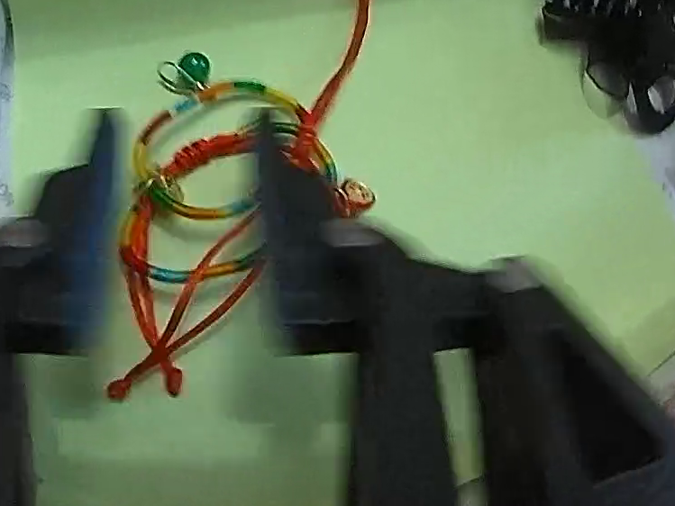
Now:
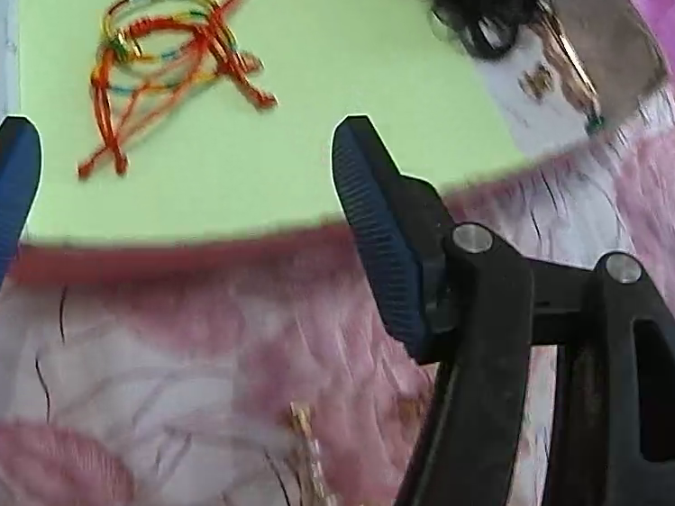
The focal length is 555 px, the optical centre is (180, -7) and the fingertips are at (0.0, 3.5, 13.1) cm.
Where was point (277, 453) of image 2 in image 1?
out of view
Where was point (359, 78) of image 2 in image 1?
[507, 191]
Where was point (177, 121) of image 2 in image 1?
[256, 311]
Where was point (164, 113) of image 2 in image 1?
[236, 304]
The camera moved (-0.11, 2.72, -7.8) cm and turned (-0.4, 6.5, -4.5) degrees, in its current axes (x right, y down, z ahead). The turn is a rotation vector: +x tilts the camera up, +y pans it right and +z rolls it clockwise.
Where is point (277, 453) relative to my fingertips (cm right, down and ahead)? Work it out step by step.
Same point in image 1: out of view, so can't triangulate
Depth ≈ 11.8 cm
Right of the camera ≈ 2.8 cm
Down from the camera ≈ 13.4 cm
Offset = (right, down, depth) − fingertips = (2.8, 13.4, 11.8) − (0.0, 3.5, 13.1) = (2.8, 9.9, -1.3) cm
Between the fingers? no
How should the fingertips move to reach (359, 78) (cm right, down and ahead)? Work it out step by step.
Same point in image 1: (507, 191)
Lens distortion: too large to triangulate
Depth ≈ 21.8 cm
Right of the camera ≈ 7.4 cm
Down from the camera ≈ 3.5 cm
Offset = (right, down, depth) − fingertips = (7.4, 3.5, 21.8) − (0.0, 3.5, 13.1) = (7.4, 0.0, 8.7) cm
Between the fingers? no
